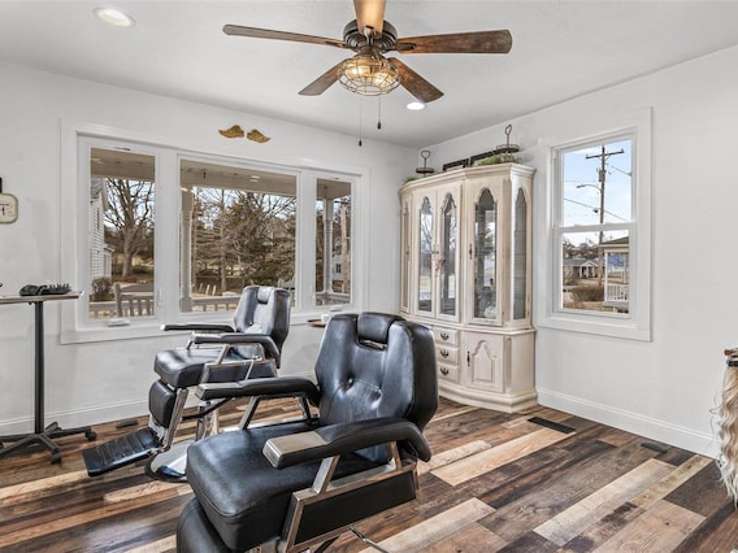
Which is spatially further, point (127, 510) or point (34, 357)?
point (34, 357)

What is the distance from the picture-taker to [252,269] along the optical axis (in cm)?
400

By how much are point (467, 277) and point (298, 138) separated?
2005mm

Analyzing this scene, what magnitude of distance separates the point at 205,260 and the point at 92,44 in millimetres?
1700

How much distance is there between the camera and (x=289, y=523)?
4.04 feet

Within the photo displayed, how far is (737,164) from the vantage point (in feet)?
8.14

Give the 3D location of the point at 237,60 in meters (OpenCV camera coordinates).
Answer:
(-0.83, -1.38, 2.80)

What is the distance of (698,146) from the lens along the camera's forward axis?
264 cm

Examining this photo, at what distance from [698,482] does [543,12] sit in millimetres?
2641

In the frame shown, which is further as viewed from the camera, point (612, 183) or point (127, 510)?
point (612, 183)

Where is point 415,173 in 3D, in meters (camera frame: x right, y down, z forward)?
(0.52, -1.15, 4.82)

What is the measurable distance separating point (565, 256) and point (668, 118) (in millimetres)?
1204

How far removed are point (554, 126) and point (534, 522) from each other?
291cm

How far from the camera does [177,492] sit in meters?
2.29

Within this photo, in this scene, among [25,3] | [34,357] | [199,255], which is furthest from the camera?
[199,255]

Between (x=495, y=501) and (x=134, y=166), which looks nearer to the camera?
(x=495, y=501)

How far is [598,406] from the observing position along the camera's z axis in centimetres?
321

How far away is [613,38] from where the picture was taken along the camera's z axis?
7.91 ft

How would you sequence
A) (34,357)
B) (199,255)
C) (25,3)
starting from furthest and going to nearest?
(199,255) → (34,357) → (25,3)

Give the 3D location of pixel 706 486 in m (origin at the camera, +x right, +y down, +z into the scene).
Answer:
(1.81, 1.13, 2.25)

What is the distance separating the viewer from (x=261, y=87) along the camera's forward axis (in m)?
3.21

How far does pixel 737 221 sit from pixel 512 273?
4.98 feet

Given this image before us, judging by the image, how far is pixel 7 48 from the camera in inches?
108
